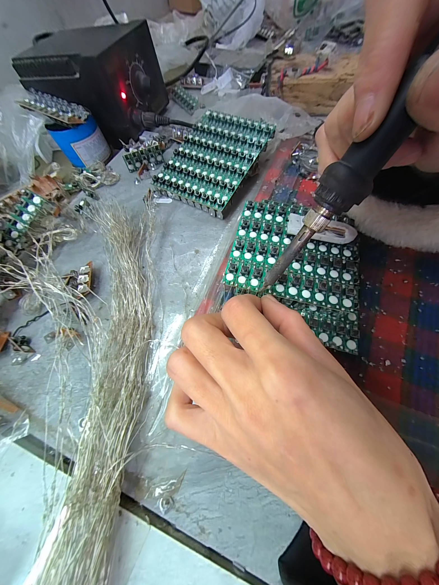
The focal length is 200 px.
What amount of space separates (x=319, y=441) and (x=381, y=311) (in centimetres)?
14.4

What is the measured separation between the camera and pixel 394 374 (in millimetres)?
145

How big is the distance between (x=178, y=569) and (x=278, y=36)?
76.2cm

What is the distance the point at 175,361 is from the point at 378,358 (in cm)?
15.5

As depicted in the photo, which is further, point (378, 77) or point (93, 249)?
point (93, 249)

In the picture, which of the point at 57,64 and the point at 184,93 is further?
the point at 184,93

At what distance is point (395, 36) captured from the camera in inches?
2.54

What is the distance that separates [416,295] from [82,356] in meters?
0.29

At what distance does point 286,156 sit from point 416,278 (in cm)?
19.9

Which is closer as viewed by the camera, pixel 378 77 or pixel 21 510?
pixel 378 77

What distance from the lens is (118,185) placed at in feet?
0.79

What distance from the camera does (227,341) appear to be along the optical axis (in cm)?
9.7

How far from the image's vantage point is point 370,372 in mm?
146

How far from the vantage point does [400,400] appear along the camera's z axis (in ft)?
0.45

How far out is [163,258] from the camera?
197 millimetres

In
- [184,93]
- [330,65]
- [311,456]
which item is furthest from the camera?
[184,93]

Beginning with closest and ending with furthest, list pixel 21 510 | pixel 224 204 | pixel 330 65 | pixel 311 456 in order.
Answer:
pixel 311 456 < pixel 21 510 < pixel 224 204 < pixel 330 65

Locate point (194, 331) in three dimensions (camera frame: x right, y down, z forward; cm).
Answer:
(-1.2, 1.9, 9.5)

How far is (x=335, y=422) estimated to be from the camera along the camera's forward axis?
68 millimetres

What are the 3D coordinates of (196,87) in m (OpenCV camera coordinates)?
(-0.038, -0.344, 0.328)

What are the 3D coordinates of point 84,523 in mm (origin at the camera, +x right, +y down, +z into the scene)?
(-69, 119, 100)

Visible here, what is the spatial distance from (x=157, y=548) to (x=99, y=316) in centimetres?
15.6

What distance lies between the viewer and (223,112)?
241 mm
